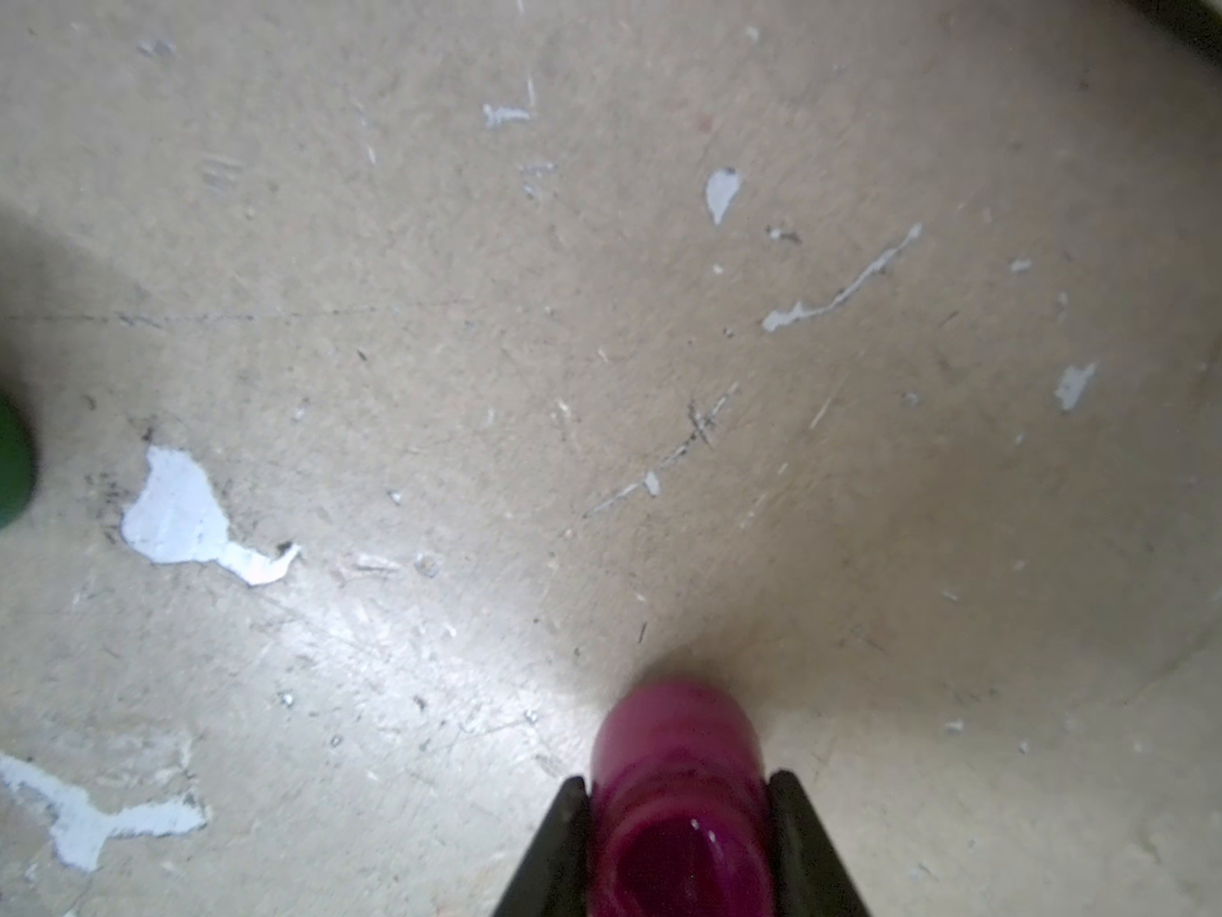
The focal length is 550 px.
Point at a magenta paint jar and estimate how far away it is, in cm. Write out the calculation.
Location: (683, 881)
Edge pixels: (593, 832), (767, 832)
Apparent size = 767 - 593 = 174 px
True size ~ 2.5 cm
Distance = focal length * true size / apparent size = 550 * 2.5 / 174 = 7.9 cm
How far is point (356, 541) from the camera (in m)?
0.104
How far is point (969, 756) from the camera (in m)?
0.116
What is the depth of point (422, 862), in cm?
11.8
